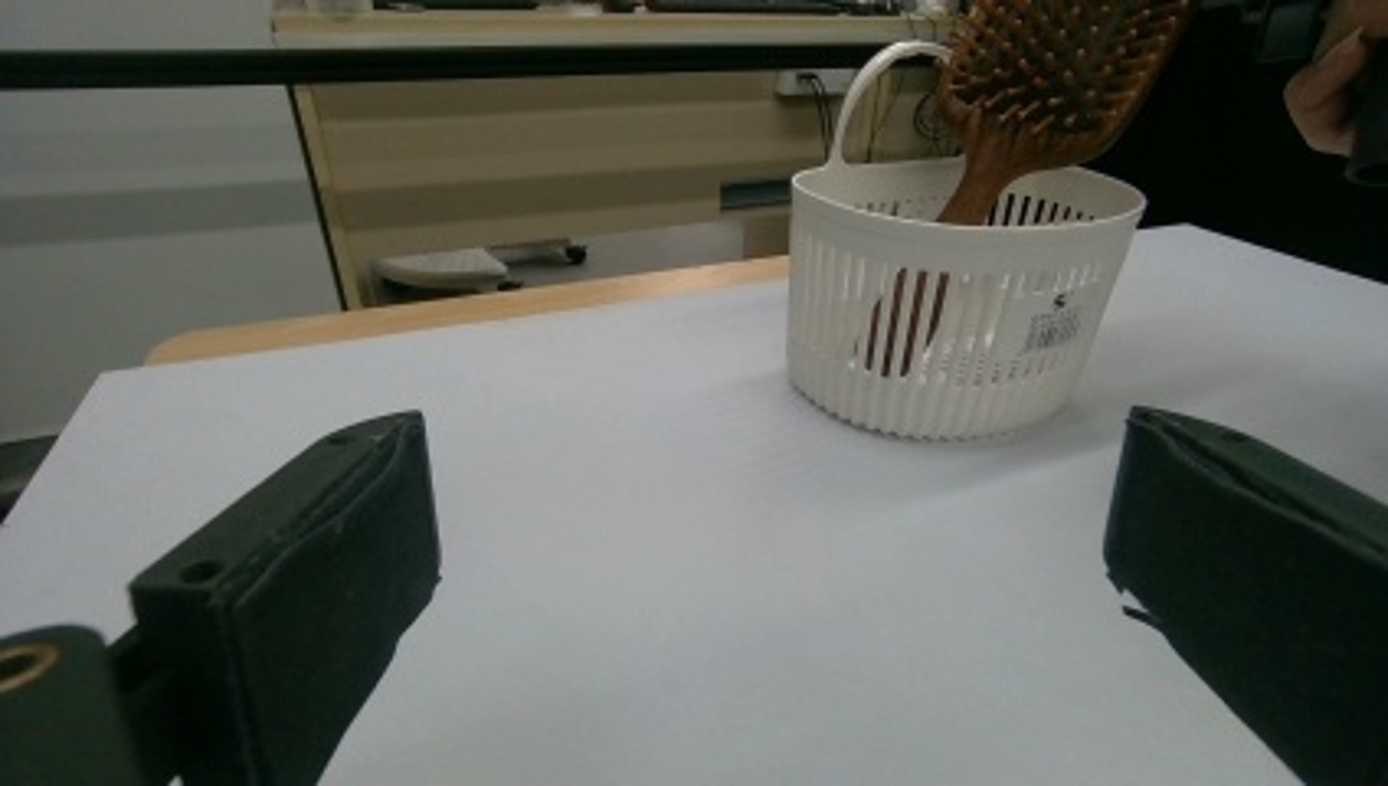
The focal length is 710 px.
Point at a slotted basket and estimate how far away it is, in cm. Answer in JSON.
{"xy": [957, 309], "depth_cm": 28.3}
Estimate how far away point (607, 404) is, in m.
0.34
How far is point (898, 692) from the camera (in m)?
0.20
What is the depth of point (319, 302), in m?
1.32
